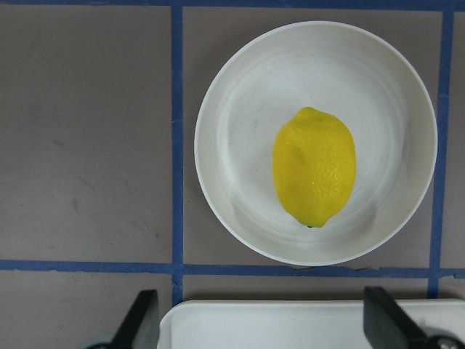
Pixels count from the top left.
**For the lemon @ (314, 150) and the bowl @ (335, 68), whose distance to the camera is larger?**
bowl

**Q: distance between the bowl @ (335, 68) and the lemon @ (314, 150)? Answer in inches. A rough figure will do. Digits only.**
4

**how wide would u say the bowl @ (335, 68) is
Answer in inches. A rough figure will do. Digits only.**
8

